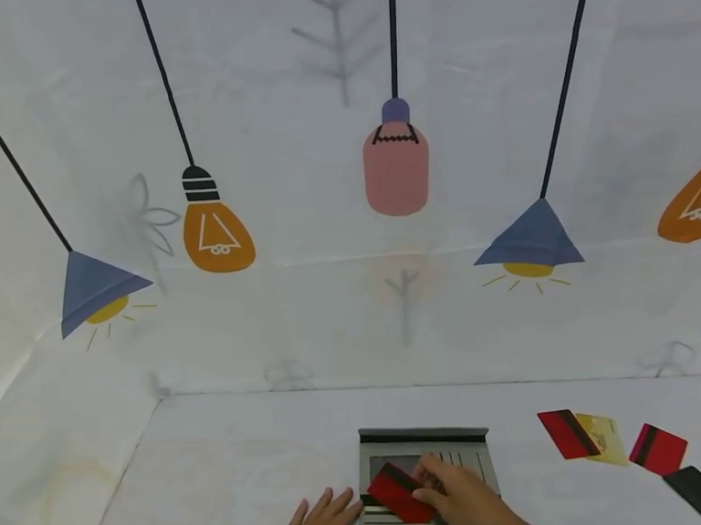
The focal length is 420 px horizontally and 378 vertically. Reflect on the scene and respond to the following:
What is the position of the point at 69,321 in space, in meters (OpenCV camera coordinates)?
(-0.377, 0.088, 0.541)

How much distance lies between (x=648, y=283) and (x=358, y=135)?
464 mm

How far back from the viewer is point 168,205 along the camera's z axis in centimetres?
54.3

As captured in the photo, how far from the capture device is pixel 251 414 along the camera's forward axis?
0.714 m

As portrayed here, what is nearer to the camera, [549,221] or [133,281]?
[549,221]

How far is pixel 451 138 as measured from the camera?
1.581 feet

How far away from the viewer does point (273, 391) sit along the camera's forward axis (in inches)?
29.95

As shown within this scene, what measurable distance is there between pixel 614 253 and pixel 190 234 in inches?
22.41

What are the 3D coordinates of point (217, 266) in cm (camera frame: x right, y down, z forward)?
(-19.1, 0.7, 58.9)

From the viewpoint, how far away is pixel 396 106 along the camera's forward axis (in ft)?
1.527

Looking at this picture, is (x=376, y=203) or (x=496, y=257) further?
(x=496, y=257)

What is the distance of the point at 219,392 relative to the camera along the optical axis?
0.757m

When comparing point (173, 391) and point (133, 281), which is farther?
point (173, 391)

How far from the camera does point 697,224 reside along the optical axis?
0.551 m

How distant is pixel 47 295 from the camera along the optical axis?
20.06 inches

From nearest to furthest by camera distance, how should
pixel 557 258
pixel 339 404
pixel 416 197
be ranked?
pixel 416 197
pixel 557 258
pixel 339 404

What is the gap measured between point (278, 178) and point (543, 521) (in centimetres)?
58.8

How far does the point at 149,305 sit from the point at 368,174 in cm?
40.7

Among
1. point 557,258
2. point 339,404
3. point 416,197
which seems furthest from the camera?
point 339,404

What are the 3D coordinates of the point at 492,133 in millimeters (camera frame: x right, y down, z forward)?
(158, -160, 478)

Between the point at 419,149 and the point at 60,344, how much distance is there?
53.0cm

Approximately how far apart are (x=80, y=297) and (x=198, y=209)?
21.4 cm

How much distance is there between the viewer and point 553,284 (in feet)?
1.983
